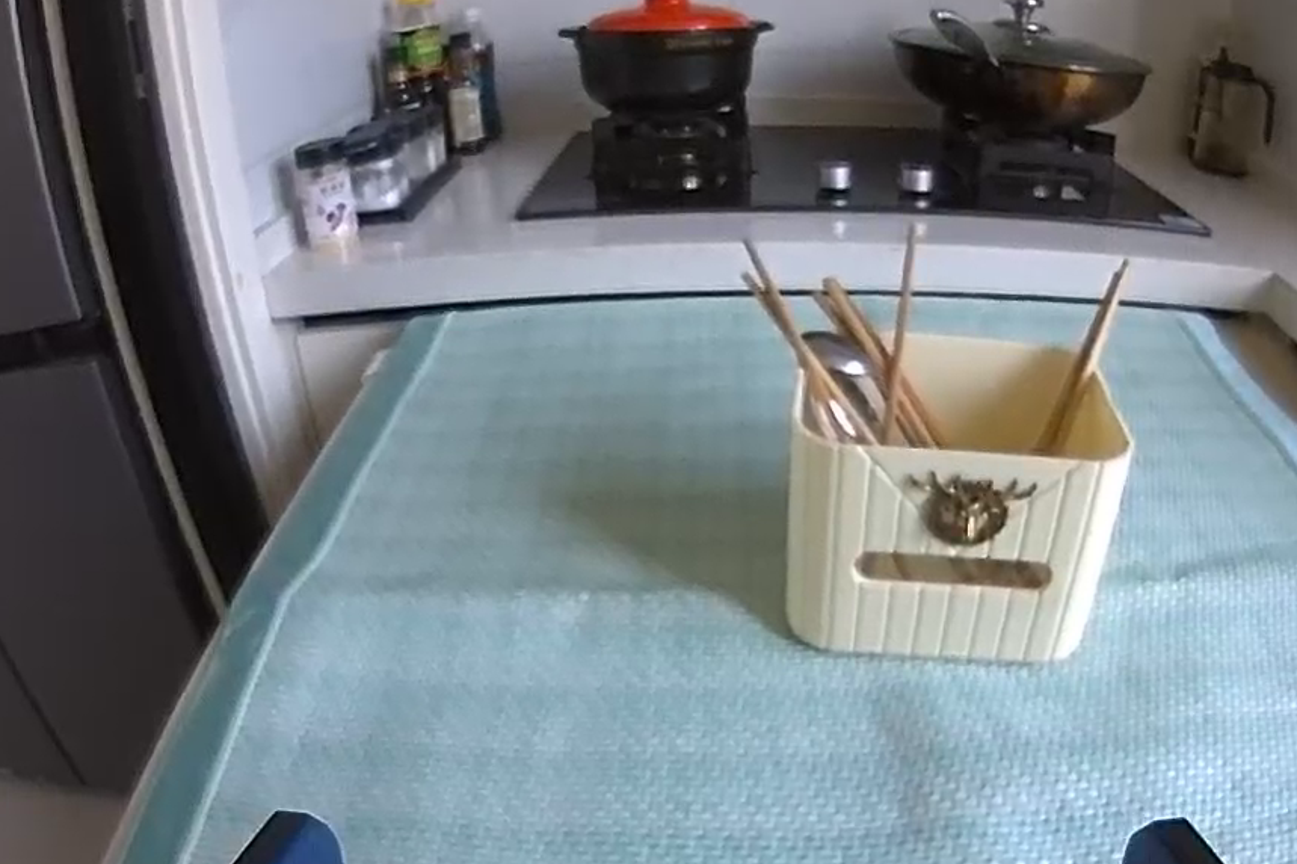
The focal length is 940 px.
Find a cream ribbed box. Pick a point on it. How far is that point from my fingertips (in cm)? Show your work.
Where the fingertips would meet: at (724, 801), depth ≈ 13.1 cm
Cream ribbed box: at (888, 529), depth ≈ 42.9 cm
Forward = object depth − fingertip depth = 42.9 − 13.1 = 29.8 cm
Right of the fingertips ≈ 7.6 cm
Down from the fingertips ≈ -4.8 cm
Total distance = √(forward² + right² + down²) = √(29.8² + 7.6² + (-4.8)²) = 31.1 cm
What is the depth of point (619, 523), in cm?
57.5
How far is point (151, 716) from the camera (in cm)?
112.7
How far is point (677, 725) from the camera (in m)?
0.45
